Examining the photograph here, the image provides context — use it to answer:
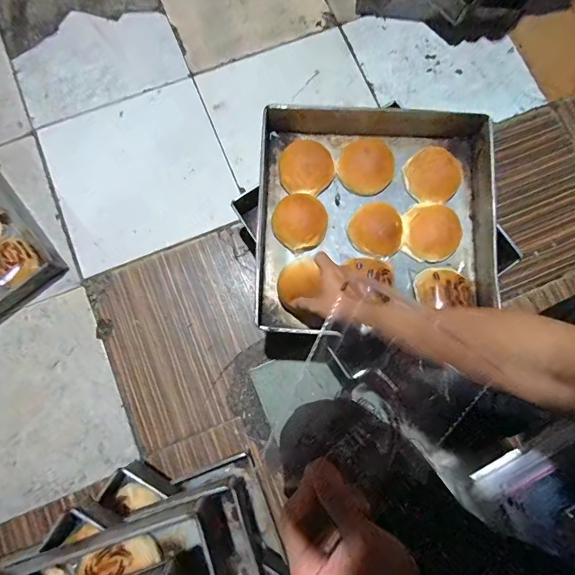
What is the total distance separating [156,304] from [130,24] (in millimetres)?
734

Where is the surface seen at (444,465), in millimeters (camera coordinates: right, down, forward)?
(286, 323, 655)

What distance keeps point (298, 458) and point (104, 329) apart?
594mm

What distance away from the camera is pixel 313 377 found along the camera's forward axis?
0.786m

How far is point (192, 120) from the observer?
0.887 m

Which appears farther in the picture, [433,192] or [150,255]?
[150,255]

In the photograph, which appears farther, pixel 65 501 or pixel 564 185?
pixel 564 185

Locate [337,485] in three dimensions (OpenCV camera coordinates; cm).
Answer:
(5.2, 20.6, 37.6)

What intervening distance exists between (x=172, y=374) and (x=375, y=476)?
51.7 cm

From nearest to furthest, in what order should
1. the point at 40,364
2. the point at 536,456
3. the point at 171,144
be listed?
1. the point at 536,456
2. the point at 40,364
3. the point at 171,144

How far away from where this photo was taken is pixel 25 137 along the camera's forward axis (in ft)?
2.888

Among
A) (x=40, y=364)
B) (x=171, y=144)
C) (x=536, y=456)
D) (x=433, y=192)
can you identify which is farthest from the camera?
(x=171, y=144)

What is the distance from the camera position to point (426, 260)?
26.94 inches

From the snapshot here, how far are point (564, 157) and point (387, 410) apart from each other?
763 mm

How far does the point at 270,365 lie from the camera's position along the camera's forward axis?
0.783 meters

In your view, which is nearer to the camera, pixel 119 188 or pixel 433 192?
pixel 433 192

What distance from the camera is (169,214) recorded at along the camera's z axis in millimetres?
847

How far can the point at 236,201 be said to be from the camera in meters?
0.715

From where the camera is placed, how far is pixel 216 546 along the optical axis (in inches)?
22.47

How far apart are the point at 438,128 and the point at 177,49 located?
687 mm

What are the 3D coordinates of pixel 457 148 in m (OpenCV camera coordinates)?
(0.330, -0.269, 0.701)

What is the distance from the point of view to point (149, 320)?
2.637ft

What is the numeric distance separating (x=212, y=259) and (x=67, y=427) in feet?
1.539
